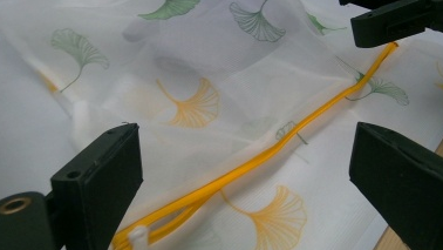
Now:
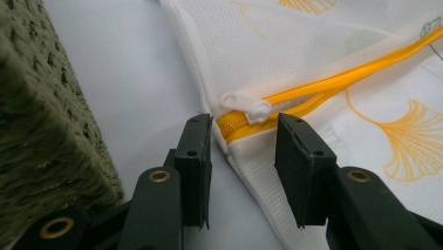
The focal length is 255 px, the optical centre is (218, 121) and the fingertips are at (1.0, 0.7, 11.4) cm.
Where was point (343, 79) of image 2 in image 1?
[210, 188]
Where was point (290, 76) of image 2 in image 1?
[167, 192]
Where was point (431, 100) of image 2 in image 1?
[294, 182]
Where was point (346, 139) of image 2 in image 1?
[221, 233]
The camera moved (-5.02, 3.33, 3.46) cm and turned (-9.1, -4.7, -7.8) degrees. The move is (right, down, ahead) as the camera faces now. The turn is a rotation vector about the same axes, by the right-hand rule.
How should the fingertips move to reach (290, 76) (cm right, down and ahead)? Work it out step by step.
Match in image 1: (167, 192)
Lens distortion: small
Without the rotation = (167, 192) rotated by (9.1, 4.7, 7.8) degrees = (184, 144)
Shift in x = 184 - 290 = -106 px
Pixels from centre = 184 - 218 = -34 px
Depth = (focal length × move right - pixels from centre × move ahead) / shift = (255 × (-5.02) - (-34) × 3.46) / (-106) = (-1280.1 - (-117.64)) / (-106) = -1162.46 / (-106) = 11.0 cm
Right of the camera = (x - centre x) × depth / focal length = (290 - 218) × 11.0 / 255 = 3.1 cm
Down from the camera = (y - centre y) × depth / focal length = (76 - 121) × 11.0 / 255 = -1.9 cm
Offset = (right, down, depth) - fingertips = (3.1, -1.9, 11.0) - (1.0, 0.7, 11.4) = (2.1, -2.6, -0.4) cm
Would closing now pinch that exact spot? no
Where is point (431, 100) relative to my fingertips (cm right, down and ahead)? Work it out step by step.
Match in image 1: (294, 182)
Lens distortion: small
Without the rotation = (294, 182) rotated by (9.1, 4.7, 7.8) degrees = (309, 153)
Shift in x = 309 - 431 = -122 px
Pixels from centre = 309 - 218 = 91 px
Depth = (focal length × move right - pixels from centre × move ahead) / shift = (255 × (-5.02) - 91 × 3.46) / (-122) = (-1280.1 - 314.86) / (-122) = -1594.96 / (-122) = 13.1 cm
Right of the camera ≈ 11.1 cm
Down from the camera ≈ -1.1 cm
Offset = (right, down, depth) - fingertips = (11.1, -1.1, 13.1) - (1.0, 0.7, 11.4) = (10.1, -1.8, 1.7) cm
Would closing now pinch that exact spot? no
